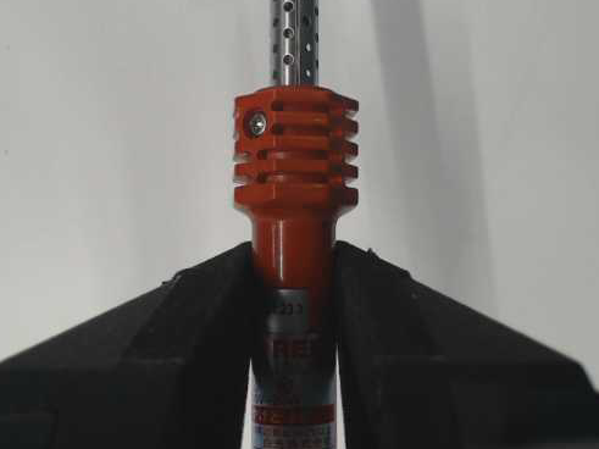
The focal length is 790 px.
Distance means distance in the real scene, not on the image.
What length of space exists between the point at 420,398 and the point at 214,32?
15.0 cm

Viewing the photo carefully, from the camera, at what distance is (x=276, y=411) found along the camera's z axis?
145mm

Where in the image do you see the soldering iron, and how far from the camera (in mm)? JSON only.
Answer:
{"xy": [293, 179], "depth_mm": 148}

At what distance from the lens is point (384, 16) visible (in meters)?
0.208

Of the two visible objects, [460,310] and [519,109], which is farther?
[519,109]

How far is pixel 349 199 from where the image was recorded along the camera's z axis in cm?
15.3

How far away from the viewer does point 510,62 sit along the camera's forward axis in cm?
21.3

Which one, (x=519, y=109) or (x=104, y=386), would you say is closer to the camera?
(x=104, y=386)

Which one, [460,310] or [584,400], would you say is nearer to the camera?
[584,400]

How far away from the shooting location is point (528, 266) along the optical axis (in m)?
0.222

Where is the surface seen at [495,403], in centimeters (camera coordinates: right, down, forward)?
(1.9, 1.7, 7.5)

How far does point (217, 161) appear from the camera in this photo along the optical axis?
21.2 centimetres

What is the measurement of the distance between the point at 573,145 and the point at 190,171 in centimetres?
10.5

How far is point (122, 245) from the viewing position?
0.214 meters

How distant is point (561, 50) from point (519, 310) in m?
0.072

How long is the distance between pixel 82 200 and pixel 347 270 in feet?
0.333

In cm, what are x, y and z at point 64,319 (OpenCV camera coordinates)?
(-6.5, 2.6, 21.7)

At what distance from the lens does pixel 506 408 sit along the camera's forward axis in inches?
2.93
